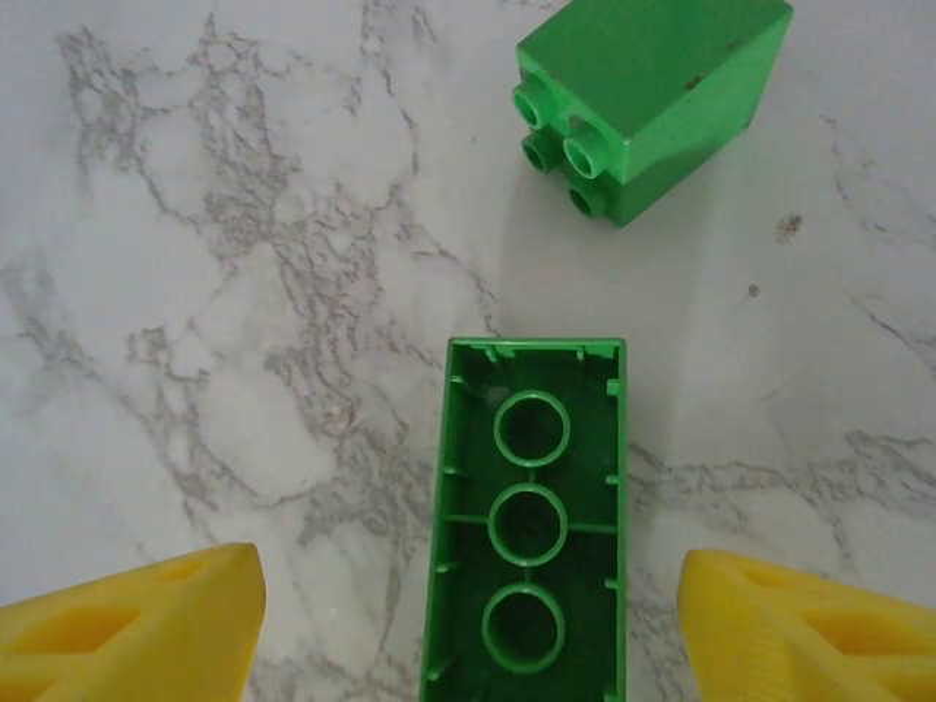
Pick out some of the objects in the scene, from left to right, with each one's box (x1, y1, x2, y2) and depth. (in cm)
green toy brick: [420, 339, 627, 702]; 9.5 cm
green toy brick: [513, 0, 793, 225]; 10.1 cm

